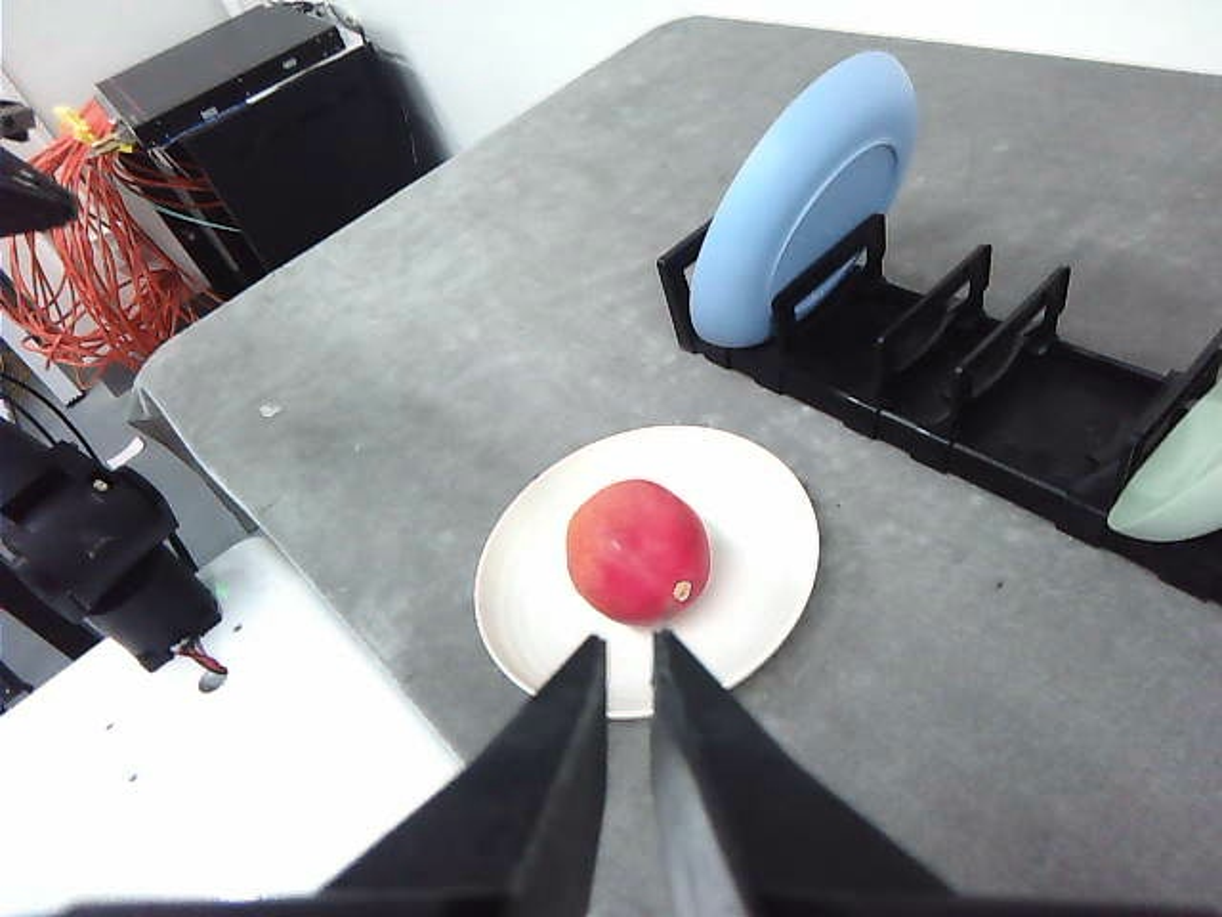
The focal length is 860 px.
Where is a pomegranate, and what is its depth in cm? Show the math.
Location: (638, 543)
Opposite edges: (586, 501), (689, 604)
Span in the image = sqrt((689 - 586)^2 + (604 - 501)^2) = 146 px
Real span: about 7.7 cm
Distance = focal length * real span / span in the image = 860 * 7.7 / 146 = 45.4 cm
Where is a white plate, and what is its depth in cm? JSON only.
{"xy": [749, 497], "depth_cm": 51.8}
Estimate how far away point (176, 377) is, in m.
0.813
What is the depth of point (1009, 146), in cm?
72.2
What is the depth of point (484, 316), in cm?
75.2
